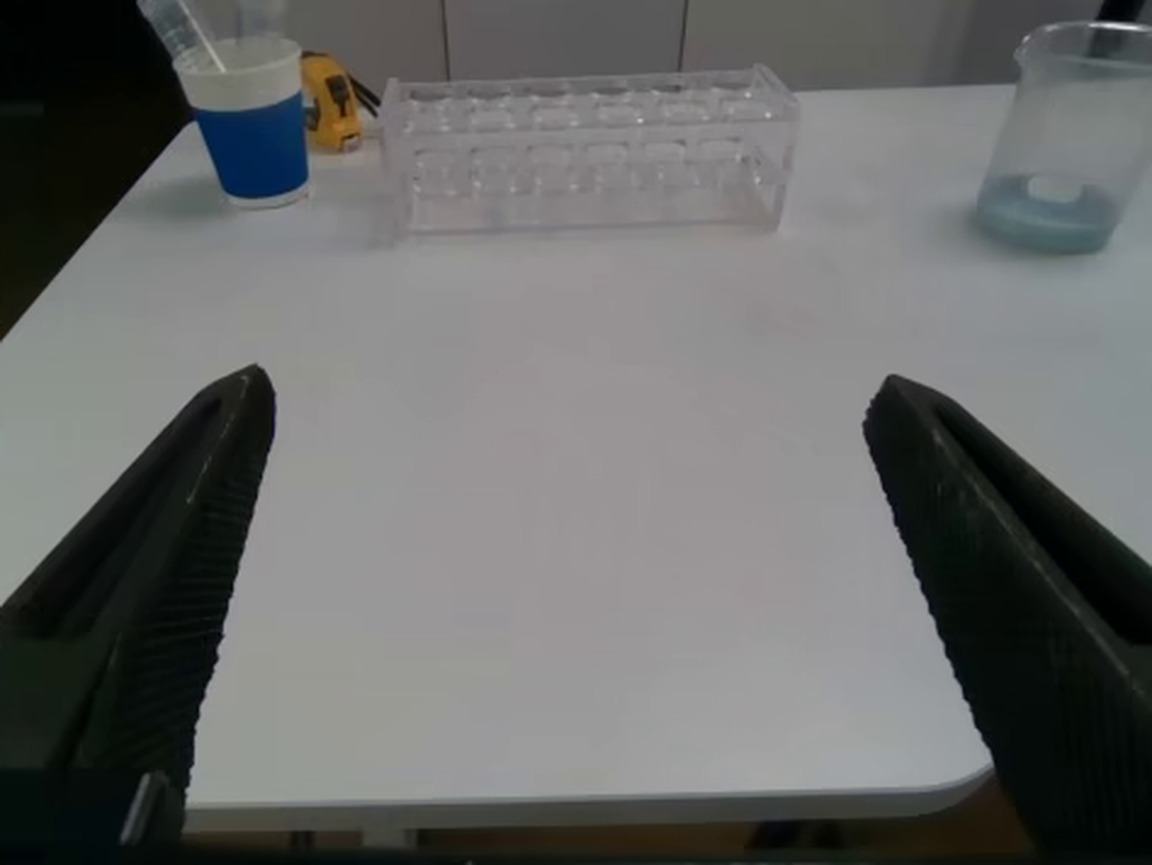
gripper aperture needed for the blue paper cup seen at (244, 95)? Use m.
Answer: 0.064 m
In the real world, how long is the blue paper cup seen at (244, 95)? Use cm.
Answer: 10.1 cm
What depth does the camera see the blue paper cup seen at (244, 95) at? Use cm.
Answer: 47.3 cm
